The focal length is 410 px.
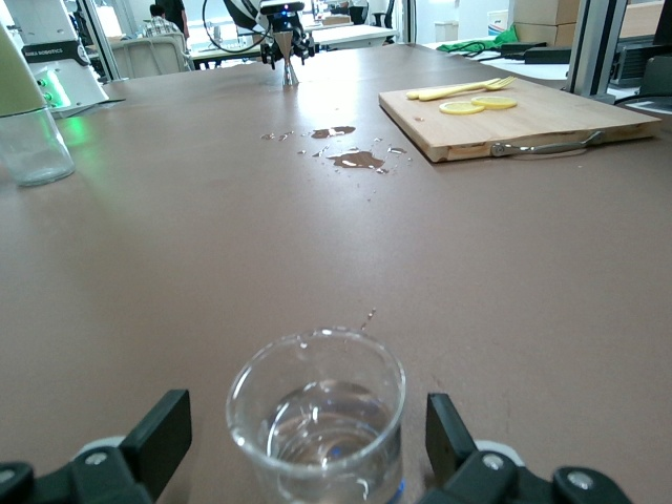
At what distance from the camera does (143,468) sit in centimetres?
11.4

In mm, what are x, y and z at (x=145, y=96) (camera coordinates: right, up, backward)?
(-524, 429, -1095)

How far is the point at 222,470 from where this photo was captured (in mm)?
154

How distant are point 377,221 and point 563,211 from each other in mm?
139

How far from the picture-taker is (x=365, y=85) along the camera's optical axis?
86.7 centimetres

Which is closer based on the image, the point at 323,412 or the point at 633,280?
the point at 323,412

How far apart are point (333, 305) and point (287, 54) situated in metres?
0.877

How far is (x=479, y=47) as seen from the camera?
1237 mm

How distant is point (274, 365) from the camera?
0.195 meters

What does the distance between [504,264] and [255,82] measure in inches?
40.21

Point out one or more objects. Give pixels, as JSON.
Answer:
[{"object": "upright clear glass cup", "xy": [317, 416]}]

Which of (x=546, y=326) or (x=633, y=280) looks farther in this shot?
(x=633, y=280)

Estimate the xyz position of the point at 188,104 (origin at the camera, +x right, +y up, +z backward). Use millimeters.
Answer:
(-335, 335, -904)

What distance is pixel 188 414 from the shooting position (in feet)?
0.490

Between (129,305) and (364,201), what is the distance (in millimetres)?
200

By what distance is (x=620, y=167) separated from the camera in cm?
36.1

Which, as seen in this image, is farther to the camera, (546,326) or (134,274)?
(134,274)

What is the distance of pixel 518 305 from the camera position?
0.218 meters
